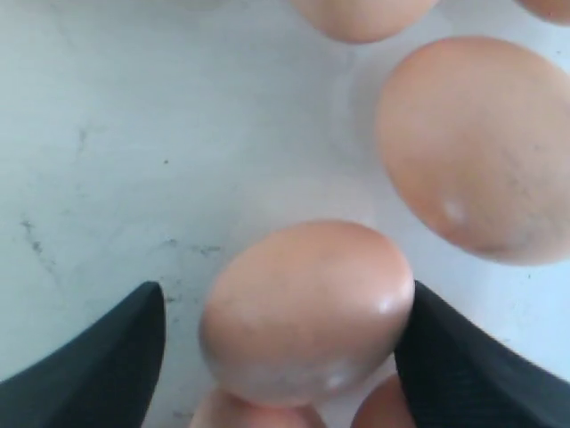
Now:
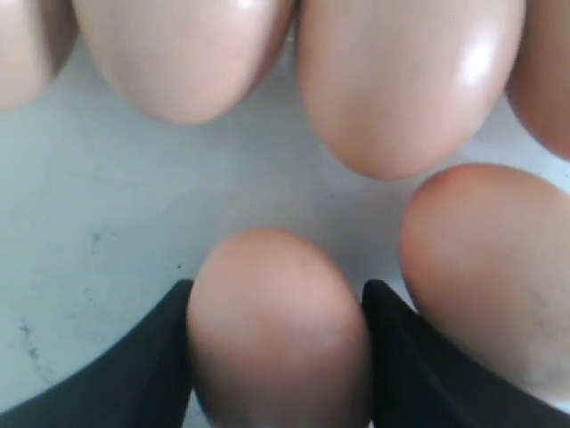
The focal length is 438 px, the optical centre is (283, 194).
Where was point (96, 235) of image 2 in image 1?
[82, 132]
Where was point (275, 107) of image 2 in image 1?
out of view
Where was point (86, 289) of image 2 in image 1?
[79, 185]
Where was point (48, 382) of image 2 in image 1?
[52, 274]
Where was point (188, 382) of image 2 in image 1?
on the gripper
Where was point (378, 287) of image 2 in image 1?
on the gripper
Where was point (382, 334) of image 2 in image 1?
on the gripper
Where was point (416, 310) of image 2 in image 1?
on the gripper
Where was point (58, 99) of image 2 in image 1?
out of view
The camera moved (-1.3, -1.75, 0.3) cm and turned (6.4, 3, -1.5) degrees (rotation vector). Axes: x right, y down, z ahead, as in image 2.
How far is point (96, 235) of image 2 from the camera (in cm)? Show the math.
In image 1: (82, 132)
Lens distortion: small
With the camera's turn undone = (82, 132) rotated by (-6.4, -3, 1.5) degrees = (57, 175)
Shift in y = 175 - 235 = -60 px
Pixels from centre = 175 - 194 = -19 px
Depth = (focal length · move down - pixels from centre · move ahead) / shift = (438 · (-1.75) - (-19) · 0.3) / (-60) = (-766.5 - (-5.7)) / (-60) = -760.8 / (-60) = 12.7 cm
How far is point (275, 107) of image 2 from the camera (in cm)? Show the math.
In image 1: out of view, so can't triangulate
Depth ≈ 12.3 cm
